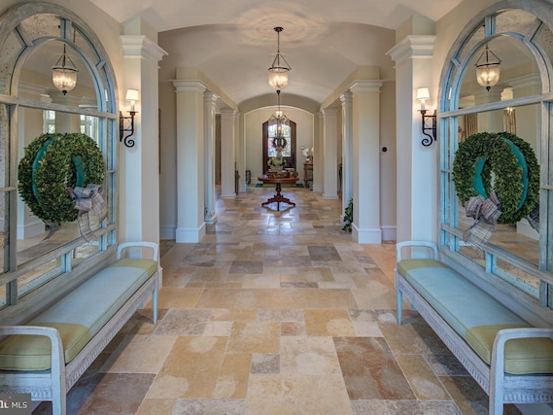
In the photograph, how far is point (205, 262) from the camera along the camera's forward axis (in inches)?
243

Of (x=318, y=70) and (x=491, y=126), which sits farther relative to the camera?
(x=318, y=70)

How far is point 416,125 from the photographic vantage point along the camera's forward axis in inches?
167

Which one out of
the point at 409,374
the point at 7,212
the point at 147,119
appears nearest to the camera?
the point at 7,212

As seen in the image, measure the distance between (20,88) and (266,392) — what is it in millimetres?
2359

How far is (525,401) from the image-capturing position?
219 cm

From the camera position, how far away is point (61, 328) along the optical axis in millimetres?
2516

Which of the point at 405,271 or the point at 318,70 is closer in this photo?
the point at 405,271

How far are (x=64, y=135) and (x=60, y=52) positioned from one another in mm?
584

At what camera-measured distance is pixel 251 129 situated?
66.2 feet

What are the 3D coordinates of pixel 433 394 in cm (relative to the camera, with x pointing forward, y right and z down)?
(276, 97, 115)

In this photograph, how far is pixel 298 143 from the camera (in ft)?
65.9

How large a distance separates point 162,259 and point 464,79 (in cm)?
454

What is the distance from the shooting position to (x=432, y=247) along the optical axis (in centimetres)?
411

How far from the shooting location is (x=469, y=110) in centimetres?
354

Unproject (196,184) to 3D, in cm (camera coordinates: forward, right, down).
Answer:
(742, -133, -39)

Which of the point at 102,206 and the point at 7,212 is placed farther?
the point at 102,206

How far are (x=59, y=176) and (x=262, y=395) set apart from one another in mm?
1971

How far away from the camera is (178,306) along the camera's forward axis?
438cm

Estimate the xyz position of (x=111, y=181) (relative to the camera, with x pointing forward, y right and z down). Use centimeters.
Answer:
(401, -149, -24)

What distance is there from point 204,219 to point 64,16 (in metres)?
5.78

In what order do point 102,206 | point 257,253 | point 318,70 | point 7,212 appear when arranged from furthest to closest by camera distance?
point 318,70
point 257,253
point 102,206
point 7,212

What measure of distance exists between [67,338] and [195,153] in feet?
16.9
